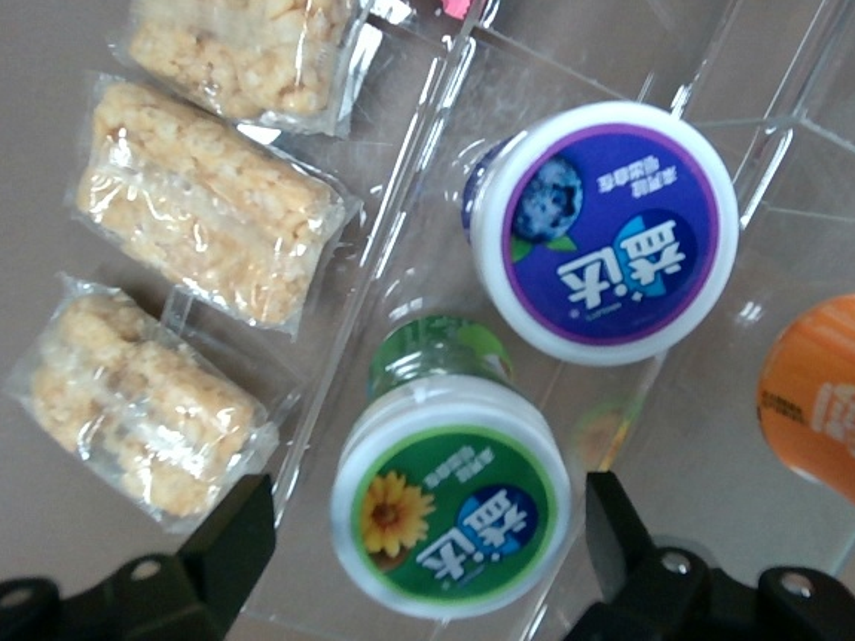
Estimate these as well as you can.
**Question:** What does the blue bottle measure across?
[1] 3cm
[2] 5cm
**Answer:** 2

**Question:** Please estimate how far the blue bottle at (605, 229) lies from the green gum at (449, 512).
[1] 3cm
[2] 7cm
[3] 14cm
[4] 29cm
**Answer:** 2

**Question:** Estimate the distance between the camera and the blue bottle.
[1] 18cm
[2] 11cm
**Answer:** 2

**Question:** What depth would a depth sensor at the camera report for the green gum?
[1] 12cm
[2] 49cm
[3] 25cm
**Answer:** 1

